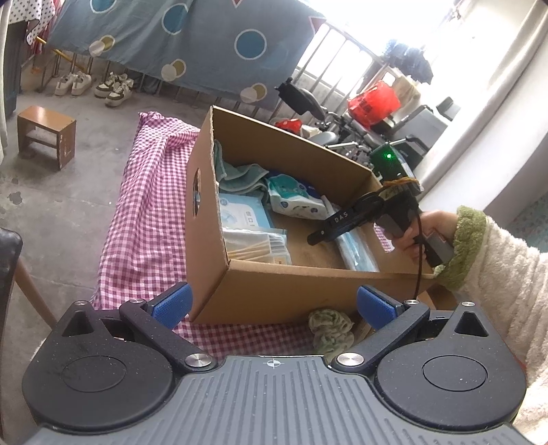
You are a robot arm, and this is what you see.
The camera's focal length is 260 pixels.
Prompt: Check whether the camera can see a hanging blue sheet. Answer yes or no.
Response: yes

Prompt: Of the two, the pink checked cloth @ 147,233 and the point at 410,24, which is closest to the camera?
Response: The pink checked cloth @ 147,233, by the look of it.

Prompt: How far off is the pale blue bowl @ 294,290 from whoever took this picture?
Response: This image doesn't seem to have a pale blue bowl in it.

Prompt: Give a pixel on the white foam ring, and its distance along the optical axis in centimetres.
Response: I can't see the white foam ring here.

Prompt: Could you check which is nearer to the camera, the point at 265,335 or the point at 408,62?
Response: It's the point at 265,335.

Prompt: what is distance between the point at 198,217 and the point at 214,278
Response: They're about 9.0 cm apart.

